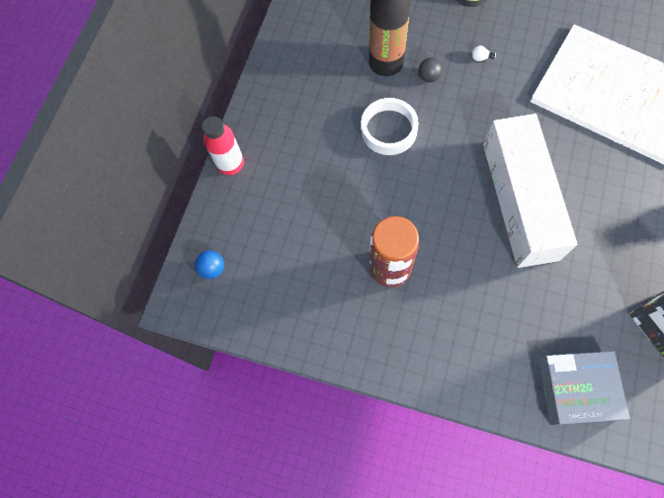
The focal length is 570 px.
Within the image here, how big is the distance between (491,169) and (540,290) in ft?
0.666

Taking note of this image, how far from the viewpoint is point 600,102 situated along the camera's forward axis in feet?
3.020

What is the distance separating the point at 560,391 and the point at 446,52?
22.98 inches

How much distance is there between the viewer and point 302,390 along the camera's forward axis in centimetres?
142.0

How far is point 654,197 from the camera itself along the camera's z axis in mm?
877

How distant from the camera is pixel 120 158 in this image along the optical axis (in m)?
0.785

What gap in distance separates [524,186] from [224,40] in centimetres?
58.0

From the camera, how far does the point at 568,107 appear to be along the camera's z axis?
0.920 meters

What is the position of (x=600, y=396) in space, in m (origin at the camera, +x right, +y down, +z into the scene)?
(0.355, 0.195, 0.749)

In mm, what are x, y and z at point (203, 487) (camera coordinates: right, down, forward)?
(-306, 567, 1360)

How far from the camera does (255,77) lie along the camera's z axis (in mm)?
982

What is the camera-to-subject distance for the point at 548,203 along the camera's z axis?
0.801m

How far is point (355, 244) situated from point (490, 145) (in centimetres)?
26.0

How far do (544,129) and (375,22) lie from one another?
323 mm

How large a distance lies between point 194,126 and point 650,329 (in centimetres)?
78.0

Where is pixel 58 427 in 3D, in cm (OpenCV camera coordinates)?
(-67.6, 44.1, 142.1)

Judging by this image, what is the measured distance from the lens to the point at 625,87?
92.7 cm

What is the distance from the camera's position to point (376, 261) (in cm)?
75.8
